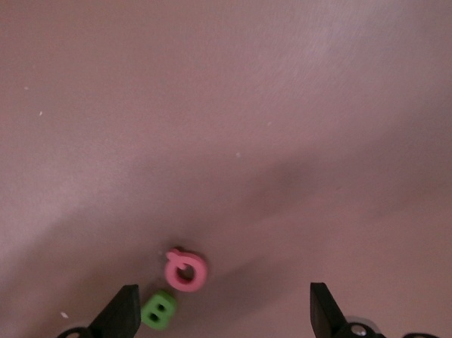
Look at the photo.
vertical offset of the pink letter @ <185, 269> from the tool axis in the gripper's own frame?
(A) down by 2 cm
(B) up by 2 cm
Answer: A
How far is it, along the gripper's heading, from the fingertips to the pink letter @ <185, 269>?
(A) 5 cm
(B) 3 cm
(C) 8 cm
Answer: C
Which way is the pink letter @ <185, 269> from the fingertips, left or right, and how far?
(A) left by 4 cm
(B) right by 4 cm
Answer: A
